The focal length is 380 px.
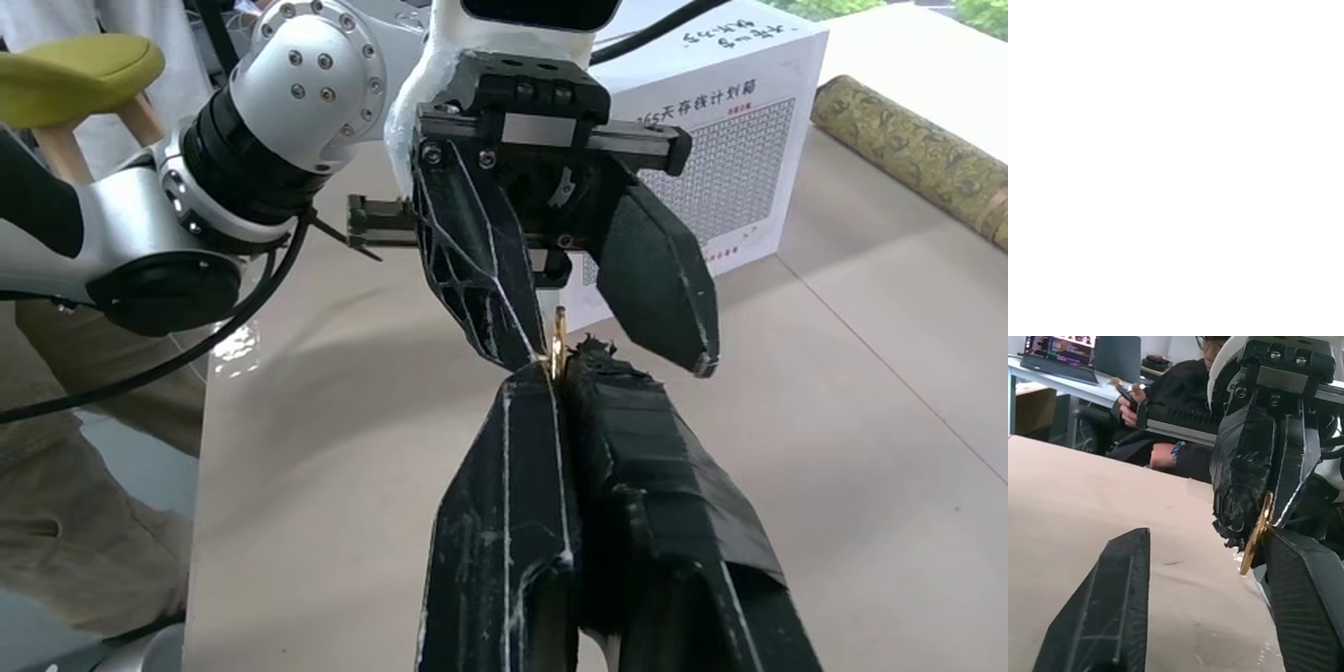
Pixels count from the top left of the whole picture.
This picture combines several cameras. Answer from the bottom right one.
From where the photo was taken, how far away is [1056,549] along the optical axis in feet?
1.256

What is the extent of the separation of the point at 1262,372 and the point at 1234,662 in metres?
0.240

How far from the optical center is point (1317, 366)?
5.89 inches

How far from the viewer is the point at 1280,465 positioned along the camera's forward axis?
0.116m

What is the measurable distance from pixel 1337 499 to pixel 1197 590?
0.534ft

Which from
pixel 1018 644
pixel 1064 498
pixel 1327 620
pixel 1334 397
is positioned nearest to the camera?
pixel 1327 620

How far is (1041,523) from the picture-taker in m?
0.420

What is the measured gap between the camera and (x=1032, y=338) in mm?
1437

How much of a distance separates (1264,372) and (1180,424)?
56mm

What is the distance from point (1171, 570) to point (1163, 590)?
1.57 inches

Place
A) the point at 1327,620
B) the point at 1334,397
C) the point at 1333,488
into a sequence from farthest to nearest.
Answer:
the point at 1333,488 → the point at 1334,397 → the point at 1327,620

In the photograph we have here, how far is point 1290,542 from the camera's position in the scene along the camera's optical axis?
0.305 feet

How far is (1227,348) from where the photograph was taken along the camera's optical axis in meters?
0.186

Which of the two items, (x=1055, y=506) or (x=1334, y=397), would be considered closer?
(x=1334, y=397)

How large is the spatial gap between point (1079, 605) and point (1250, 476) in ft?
0.191

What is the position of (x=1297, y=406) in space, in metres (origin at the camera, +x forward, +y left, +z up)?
(0.149, -0.046, 0.038)

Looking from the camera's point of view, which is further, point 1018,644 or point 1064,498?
point 1064,498

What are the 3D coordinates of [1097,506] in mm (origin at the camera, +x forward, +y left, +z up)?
(499, 104, -3)

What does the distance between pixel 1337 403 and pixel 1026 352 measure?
1553 mm

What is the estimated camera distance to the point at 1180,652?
299 millimetres

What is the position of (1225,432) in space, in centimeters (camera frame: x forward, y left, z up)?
(13.5, -1.7, 2.5)

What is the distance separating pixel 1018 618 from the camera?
11.14 inches

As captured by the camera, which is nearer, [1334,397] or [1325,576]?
[1325,576]
